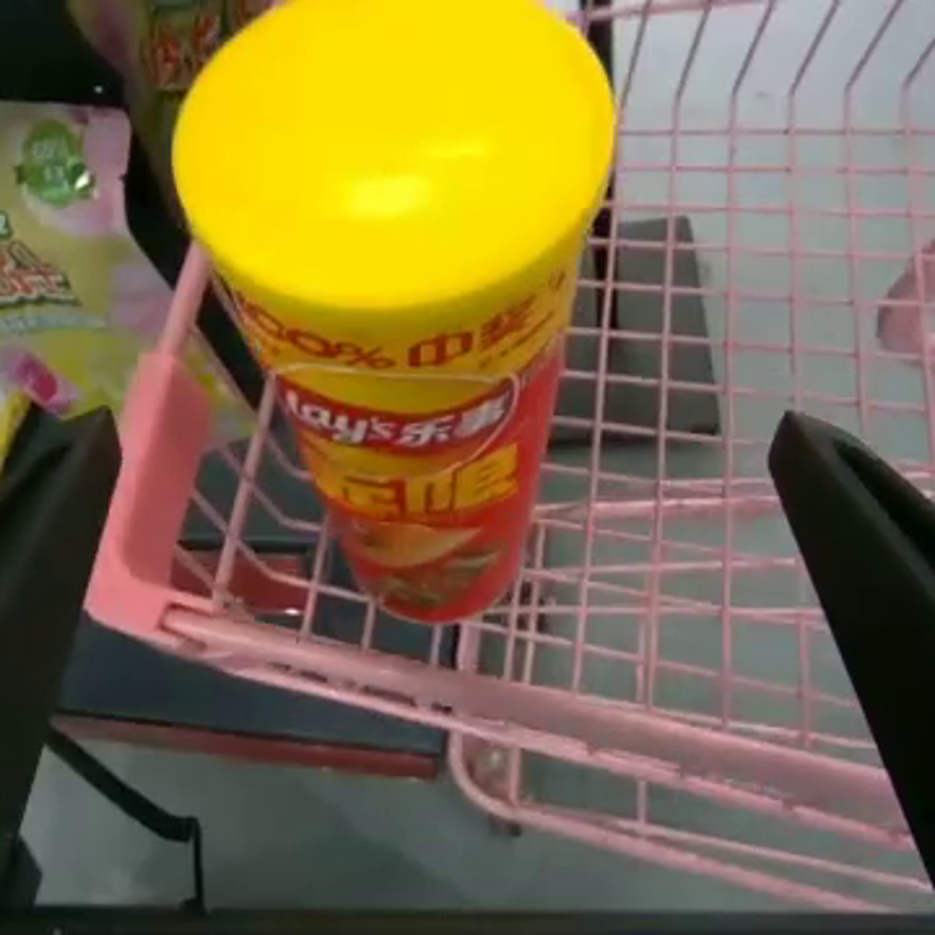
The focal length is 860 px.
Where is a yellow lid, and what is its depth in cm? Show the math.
Location: (393, 144)
Edge pixels: (175, 155), (609, 155)
Apparent size = 609 - 175 = 434 px
True size ~ 6.9 cm
Distance from the camera = focal length * true size / apparent size = 860 * 6.9 / 434 = 13.7 cm
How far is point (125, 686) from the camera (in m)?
0.892
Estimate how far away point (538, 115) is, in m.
0.134
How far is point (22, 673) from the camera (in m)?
0.091
